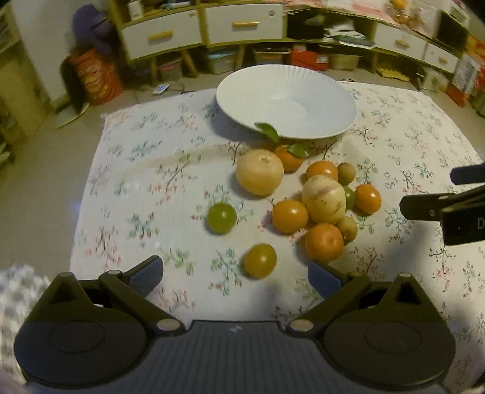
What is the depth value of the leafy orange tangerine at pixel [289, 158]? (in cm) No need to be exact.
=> I'd estimate 26 centimeters.
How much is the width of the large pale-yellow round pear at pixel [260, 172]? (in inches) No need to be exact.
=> Around 2 inches across.
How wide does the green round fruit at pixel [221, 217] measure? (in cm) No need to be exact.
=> 3 centimeters, roughly.
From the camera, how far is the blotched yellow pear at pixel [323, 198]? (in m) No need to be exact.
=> It's about 0.20 meters away.
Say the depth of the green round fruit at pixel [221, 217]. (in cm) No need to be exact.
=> The camera is 22 centimeters from the green round fruit at pixel [221, 217].
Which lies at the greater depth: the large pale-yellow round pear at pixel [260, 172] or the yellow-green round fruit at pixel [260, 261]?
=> It would be the large pale-yellow round pear.
